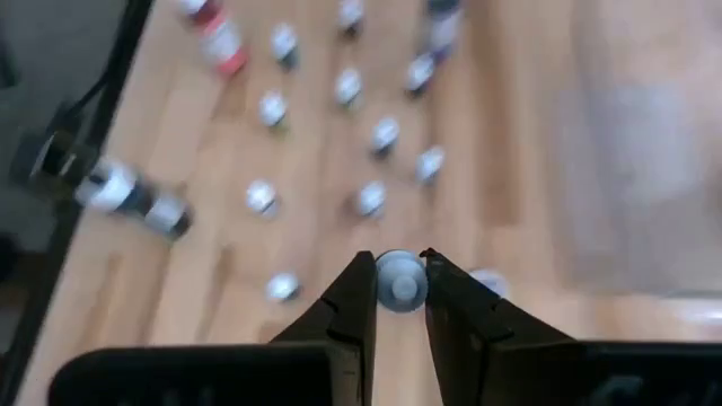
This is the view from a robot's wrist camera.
(1) Looking at this photo, what's the depth of the point at (x=695, y=173)? Tell me briefly.
Solution: The estimated depth of the point at (x=695, y=173) from the camera is 32.8 centimetres.
(2) How far is the point at (x=496, y=60) from me, looking through this camera? Tell me briefly.
Solution: The point at (x=496, y=60) appears at a camera distance of 37.6 centimetres.
(3) What is the distance between the camera and the point at (x=169, y=173)? Tell me briefly.
Solution: The distance between the lens and the point at (x=169, y=173) is 34.7 centimetres.
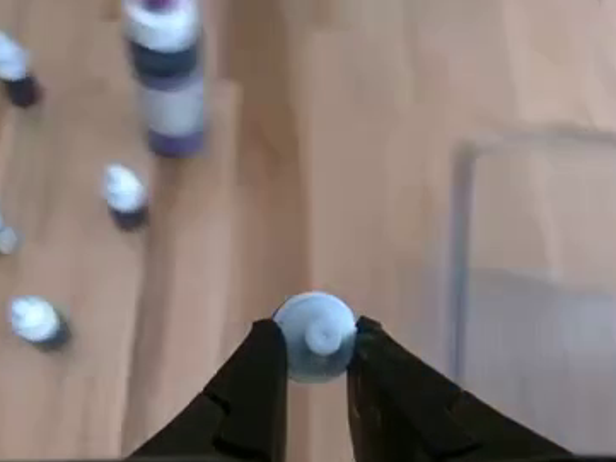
(4) Looking at this photo, what's the depth of the point at (x=391, y=190)? Tell me briefly.
Solution: The estimated depth of the point at (x=391, y=190) from the camera is 32.0 centimetres.
(5) How far is the point at (x=282, y=358) from me, looking through this camera? Tell me briefly.
Solution: The point at (x=282, y=358) appears at a camera distance of 8.7 centimetres.
(6) What is the distance between the camera and the point at (x=290, y=242)? Tell me briefly.
Solution: The distance between the lens and the point at (x=290, y=242) is 29.7 centimetres.
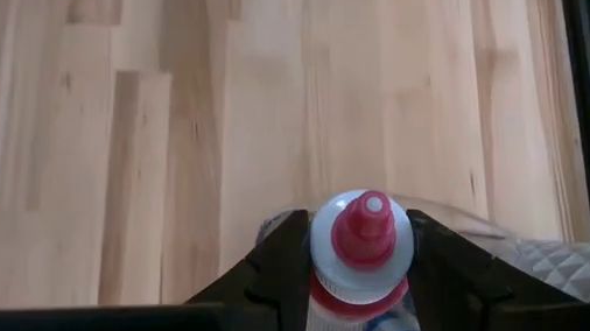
(7) Looking at this photo, what's the depth of the point at (x=355, y=110)? Tell me briefly.
Solution: The estimated depth of the point at (x=355, y=110) from the camera is 32.0 centimetres.
(8) How far is the point at (x=57, y=145) from me, looking through this camera? Tell me briefly.
Solution: The point at (x=57, y=145) appears at a camera distance of 30.8 centimetres.
(9) What is the distance between the camera and the point at (x=440, y=23)? Tell me briefly.
Solution: The distance between the lens and the point at (x=440, y=23) is 33.5 centimetres.
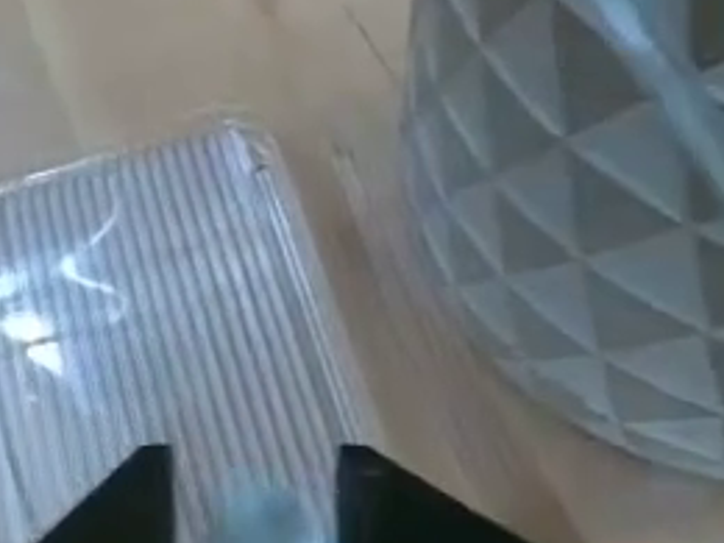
(10) Looking at this photo, what's the depth of the point at (x=37, y=268)? Tell me briefly.
Solution: The estimated depth of the point at (x=37, y=268) from the camera is 18.3 centimetres.
(11) How far is the point at (x=165, y=20) from me, looking through this camera? Tell me briefly.
Solution: The point at (x=165, y=20) appears at a camera distance of 21.6 centimetres.
(12) What is the distance between the camera and the point at (x=332, y=371)? Tell me briefly.
Solution: The distance between the lens and the point at (x=332, y=371) is 17.5 centimetres.
